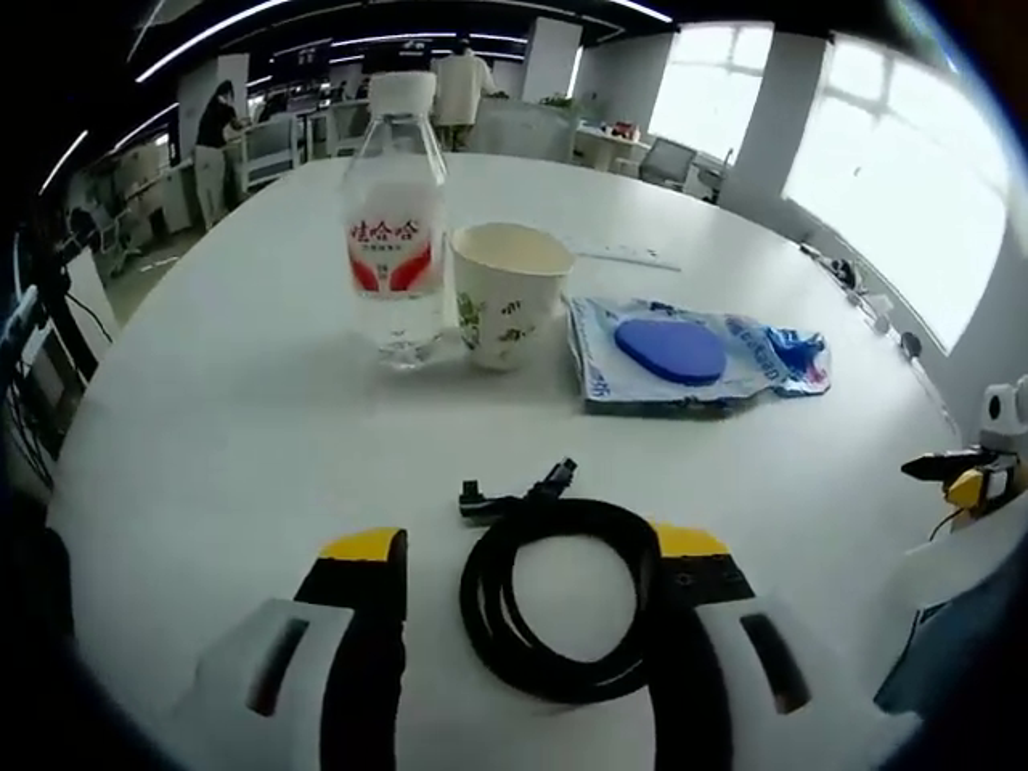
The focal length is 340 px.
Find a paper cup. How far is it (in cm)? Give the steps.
Location: (505, 256)
Edge pixels: (456, 296), (558, 296)
Apparent span = 558 − 456 = 102 px
Actual span ≈ 5.8 cm
Depth = focal length × actual span ÷ apparent span = 340 × 5.8 ÷ 102 = 19.3 cm
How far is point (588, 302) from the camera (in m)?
0.271
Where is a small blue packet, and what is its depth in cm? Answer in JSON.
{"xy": [797, 362], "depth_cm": 29.6}
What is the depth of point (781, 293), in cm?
47.6
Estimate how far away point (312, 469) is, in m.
0.155
